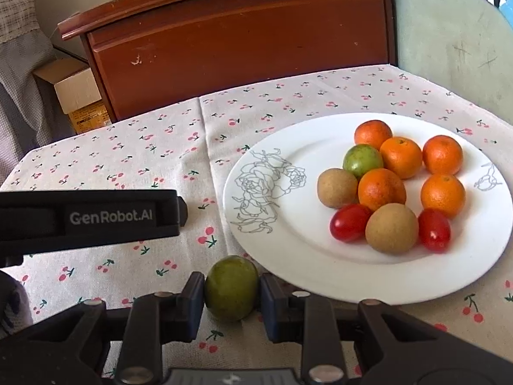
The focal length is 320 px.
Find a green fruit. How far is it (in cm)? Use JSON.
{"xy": [233, 277], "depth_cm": 13.2}
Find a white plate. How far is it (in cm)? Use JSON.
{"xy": [277, 216], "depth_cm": 20.4}
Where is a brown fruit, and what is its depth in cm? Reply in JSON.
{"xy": [392, 226], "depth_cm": 15.2}
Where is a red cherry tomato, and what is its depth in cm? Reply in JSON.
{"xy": [346, 226], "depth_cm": 17.1}
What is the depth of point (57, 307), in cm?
19.0
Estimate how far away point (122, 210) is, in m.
0.109
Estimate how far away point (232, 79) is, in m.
0.434
